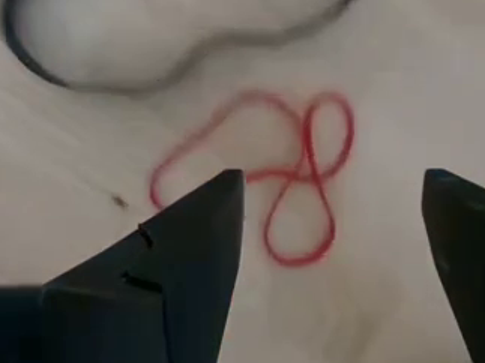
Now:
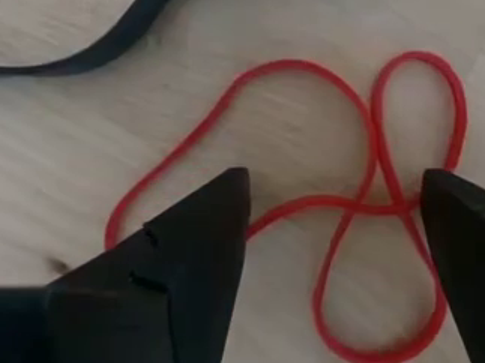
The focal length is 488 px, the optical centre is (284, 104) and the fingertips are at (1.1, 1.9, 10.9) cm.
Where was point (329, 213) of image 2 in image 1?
[278, 179]
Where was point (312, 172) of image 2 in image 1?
[269, 155]
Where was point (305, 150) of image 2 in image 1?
[266, 143]
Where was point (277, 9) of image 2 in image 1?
[255, 65]
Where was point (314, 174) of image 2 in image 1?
[270, 156]
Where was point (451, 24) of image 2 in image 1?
[350, 83]
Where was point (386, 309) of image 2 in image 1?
[303, 234]
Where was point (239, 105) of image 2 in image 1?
[231, 116]
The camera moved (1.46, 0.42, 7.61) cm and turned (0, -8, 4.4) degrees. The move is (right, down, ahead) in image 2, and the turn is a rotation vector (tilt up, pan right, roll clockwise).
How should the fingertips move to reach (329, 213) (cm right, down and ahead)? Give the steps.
In image 1: (278, 179)
Lens distortion: small
With the camera's turn undone = (278, 179) rotated by (0, 8, -4.4) degrees = (352, 177)
Disparity in y = 177 − 213 = -36 px
Pixels from centre = 177 − 104 = 73 px
Depth = (focal length × move down − pixels from centre × move ahead) / disparity = (488 × 0.42 − 73 × 7.61) / (-36) = (204.96 − 555.53) / (-36) = -350.57 / (-36) = 9.7 cm
Right of the camera = (x − centre x) × depth / focal length = (329 − 284) × 9.7 / 488 = 0.9 cm
Down from the camera = (y − centre y) × depth / focal length = (213 − 104) × 9.7 / 488 = 2.2 cm
From the fingertips = (right, down, depth) − fingertips = (0.9, 2.2, 9.7) − (1.1, 1.9, 10.9) = (-0.2, 0.3, -1.2) cm
If I closed now, would that point be between the fingertips? yes
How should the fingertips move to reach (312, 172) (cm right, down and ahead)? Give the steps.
In image 1: (269, 155)
Lens distortion: small
With the camera's turn undone = (269, 155) rotated by (0, 8, -4.4) degrees = (341, 154)
Disparity in x = 341 − 312 = 29 px
Pixels from centre = 341 − 284 = 57 px
Depth = (focal length × move right − pixels from centre × move ahead) / disparity = (488 × 1.46 − 57 × 7.61) / 29 = (712.48 − 433.77) / 29 = 278.71 / 29 = 9.6 cm
Right of the camera = (x − centre x) × depth / focal length = (312 − 284) × 9.6 / 488 = 0.6 cm
Down from the camera = (y − centre y) × depth / focal length = (172 − 104) × 9.6 / 488 = 1.3 cm
From the fingertips = (right, down, depth) − fingertips = (0.6, 1.3, 9.6) − (1.1, 1.9, 10.9) = (-0.5, -0.6, -1.3) cm
If I closed now, would that point be between the fingertips? yes
